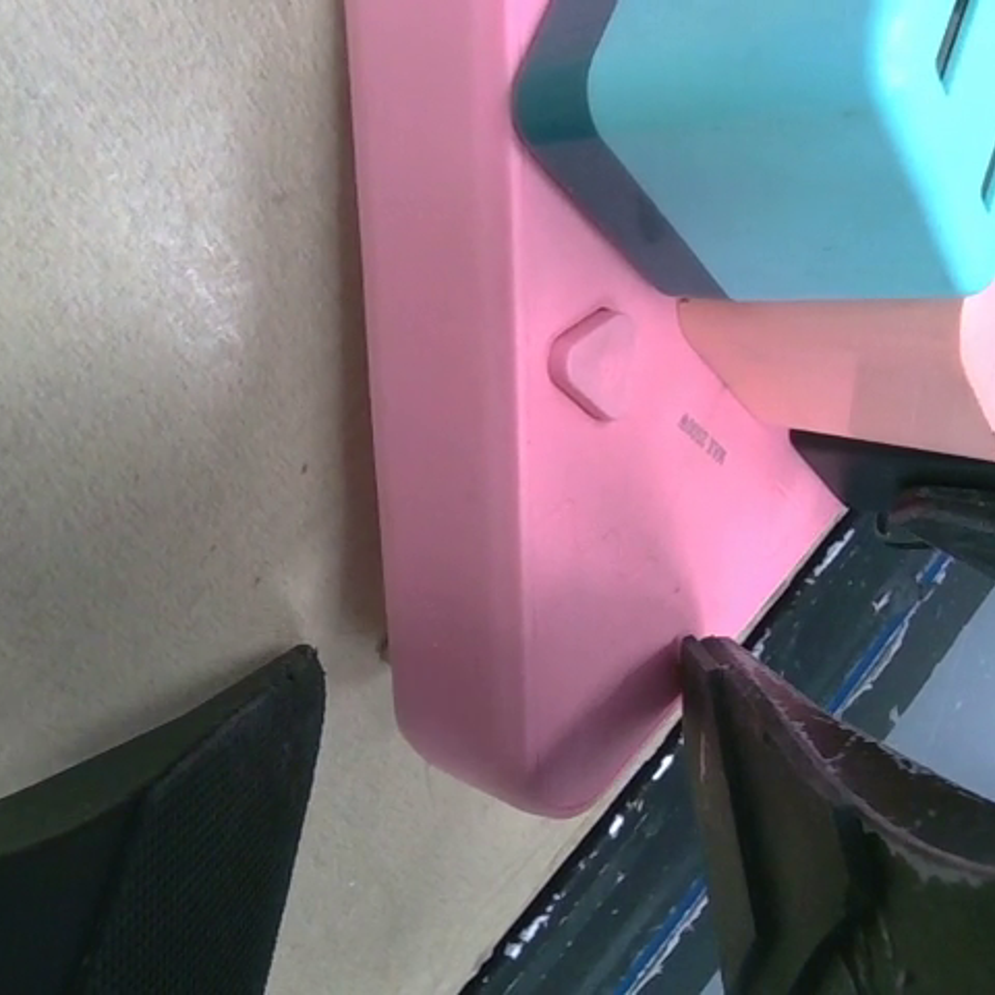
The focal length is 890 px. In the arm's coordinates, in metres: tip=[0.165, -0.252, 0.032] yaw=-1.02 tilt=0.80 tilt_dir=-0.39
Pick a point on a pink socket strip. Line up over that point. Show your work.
Pink socket strip: pixel (917, 374)
Spot straight below the gripper: (513, 651)
Error right in the picture ≈ 0.032 m
Error up in the picture ≈ 0.052 m
Picture right, in the arm's axes = (cos(yaw), sin(yaw)) = (cos(-1.02), sin(-1.02)) = (0.523, -0.852)
Picture up, in the arm's axes = (-sin(yaw), cos(yaw)) = (0.852, 0.523)
Move = error right · picture right + error up · picture up = 0.032 · (0.523, -0.852) + 0.052 · (0.852, 0.523) = (0.061, 0.000) m
New position = tip + move = (0.165, -0.252) + (0.061, 0.000) = (0.226, -0.252) m
Distance to move = √(0.061² + 0.000²) = 0.061 m
Lined up before moving (within 0.02 m)? 0.061 ≥ 0.02, so no
